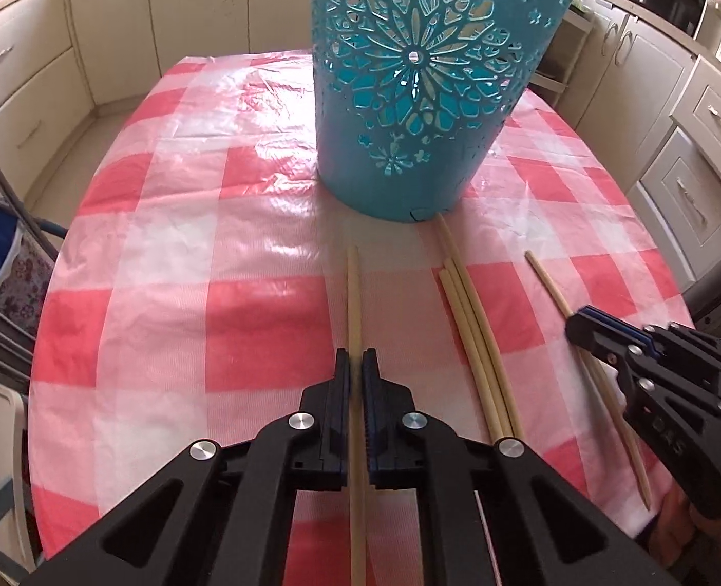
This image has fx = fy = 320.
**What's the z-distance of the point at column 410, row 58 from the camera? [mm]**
The camera is 91 mm from the point at column 410, row 58.

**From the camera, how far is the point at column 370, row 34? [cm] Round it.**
About 9 cm from the camera.

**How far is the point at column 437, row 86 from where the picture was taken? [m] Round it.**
0.10 m.

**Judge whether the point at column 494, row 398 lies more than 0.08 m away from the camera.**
Yes.

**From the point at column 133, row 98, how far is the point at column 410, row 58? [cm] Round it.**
~140 cm

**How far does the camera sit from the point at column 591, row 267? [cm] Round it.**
19 cm.

